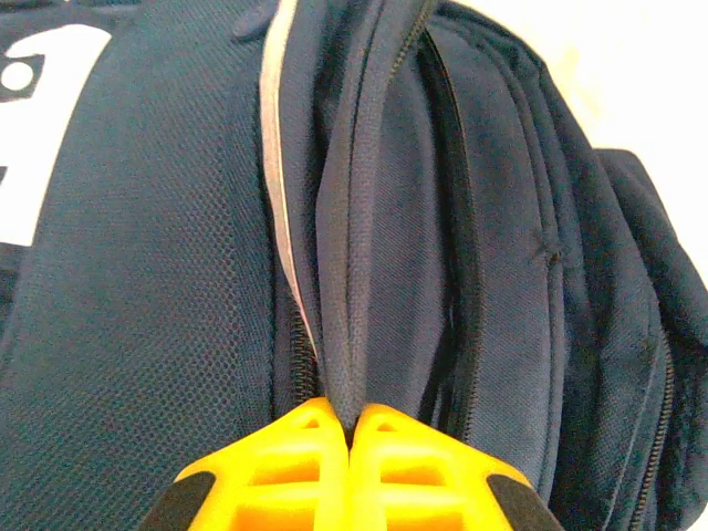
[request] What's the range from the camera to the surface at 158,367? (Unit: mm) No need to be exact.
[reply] 109
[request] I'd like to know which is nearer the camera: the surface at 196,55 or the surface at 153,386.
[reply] surface at 153,386
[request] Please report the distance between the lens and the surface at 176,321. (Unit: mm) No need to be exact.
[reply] 112
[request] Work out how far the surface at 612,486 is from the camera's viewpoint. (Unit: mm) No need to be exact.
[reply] 132
